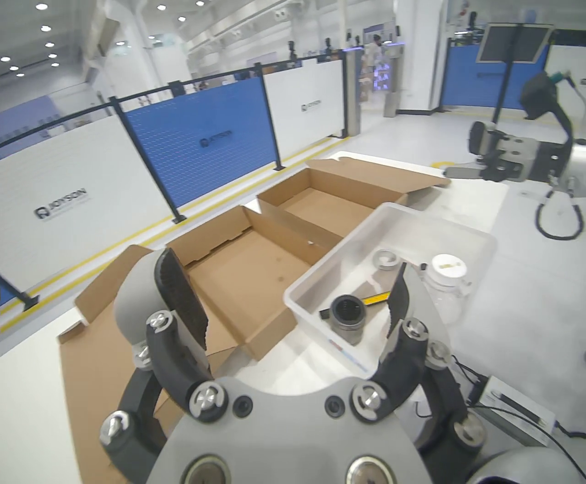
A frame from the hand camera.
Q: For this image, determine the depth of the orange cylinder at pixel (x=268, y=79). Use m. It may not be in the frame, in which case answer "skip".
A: skip
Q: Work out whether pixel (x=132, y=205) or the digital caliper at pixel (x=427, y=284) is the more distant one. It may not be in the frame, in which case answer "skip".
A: skip
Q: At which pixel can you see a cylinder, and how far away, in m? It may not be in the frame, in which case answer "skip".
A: (x=347, y=318), 0.31 m
